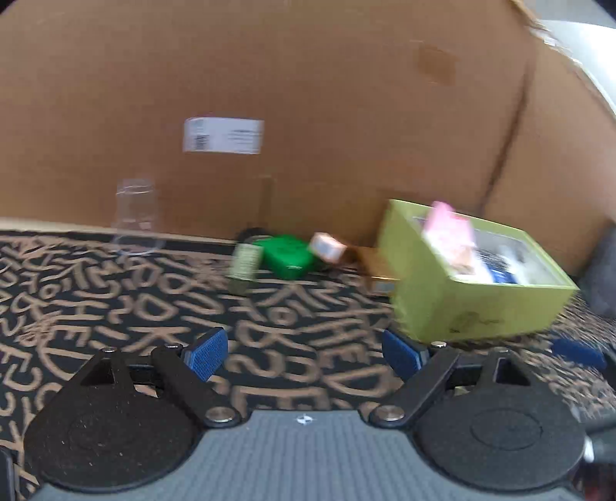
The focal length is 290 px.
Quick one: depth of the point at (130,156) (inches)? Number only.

10.8

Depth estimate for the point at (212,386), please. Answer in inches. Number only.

7.5

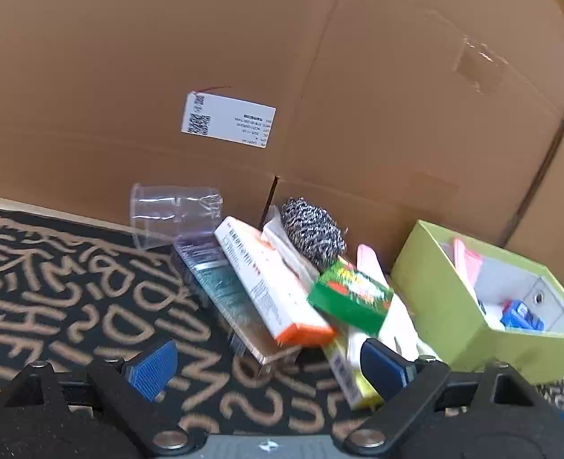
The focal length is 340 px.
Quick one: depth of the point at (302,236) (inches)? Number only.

11.4

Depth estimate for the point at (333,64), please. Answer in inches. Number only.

10.6

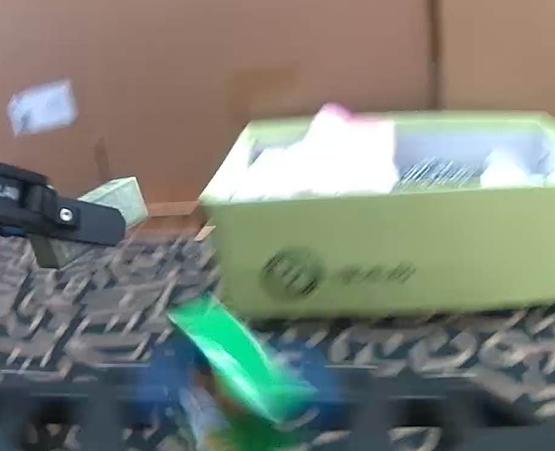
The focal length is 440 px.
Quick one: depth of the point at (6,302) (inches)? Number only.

13.0

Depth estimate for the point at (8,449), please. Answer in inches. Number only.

2.0

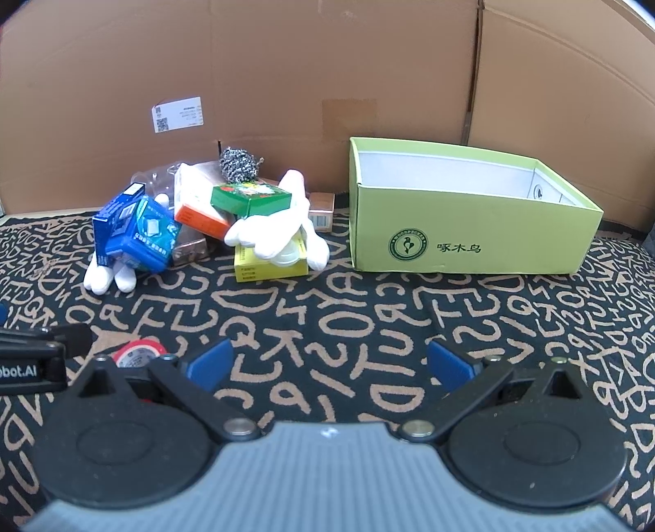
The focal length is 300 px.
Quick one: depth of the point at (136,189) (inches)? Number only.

11.6

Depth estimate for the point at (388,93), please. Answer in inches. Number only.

13.1

